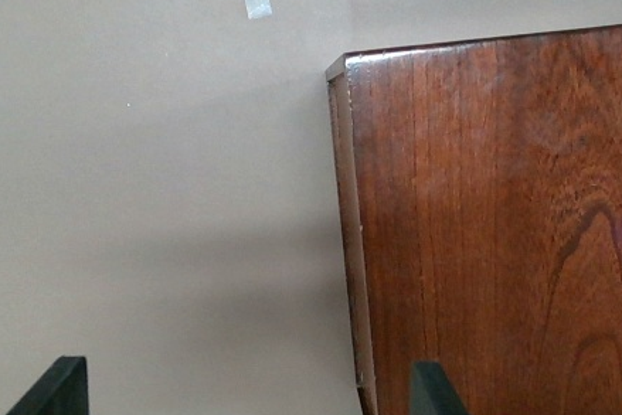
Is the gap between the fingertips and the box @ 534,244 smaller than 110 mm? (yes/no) no
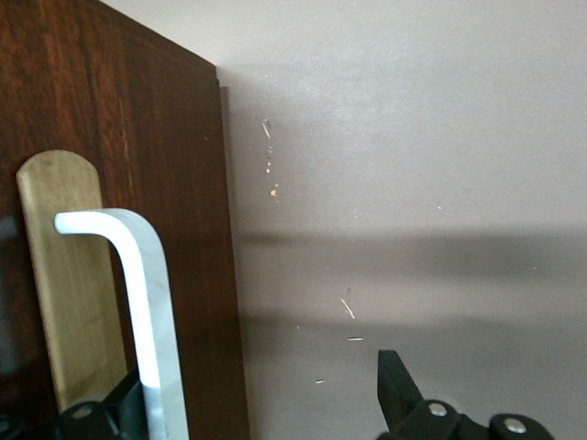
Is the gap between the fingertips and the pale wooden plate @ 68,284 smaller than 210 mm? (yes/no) yes
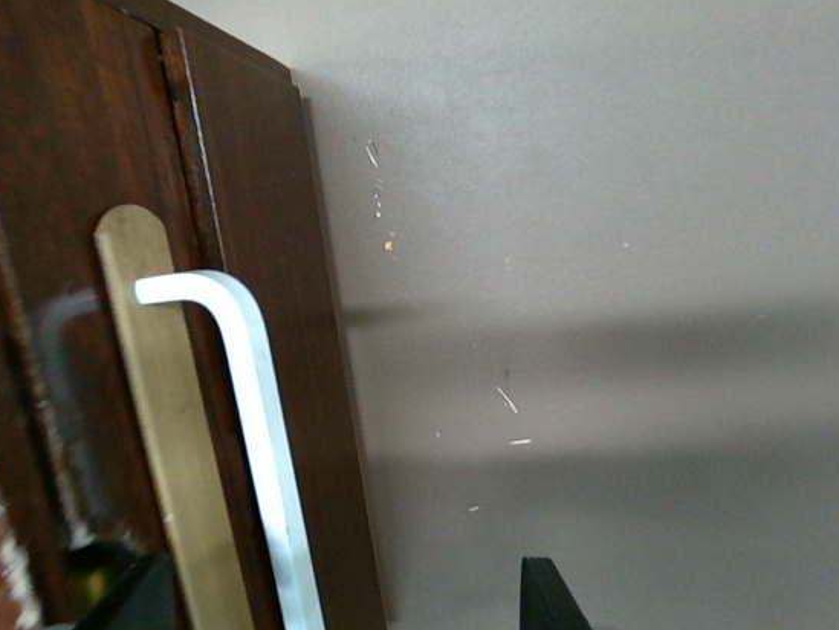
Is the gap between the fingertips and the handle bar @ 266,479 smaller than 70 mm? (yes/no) yes
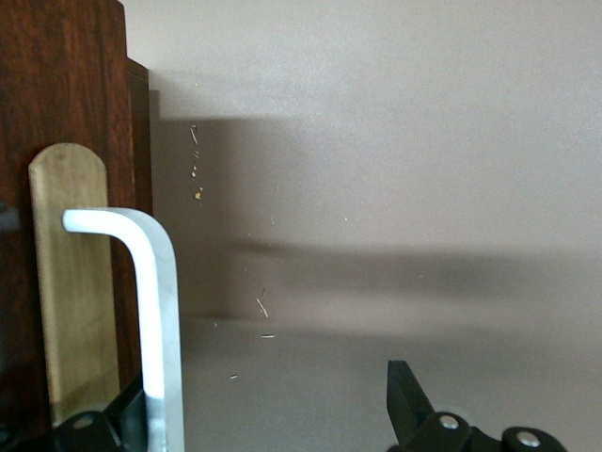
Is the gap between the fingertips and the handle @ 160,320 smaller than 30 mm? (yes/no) no
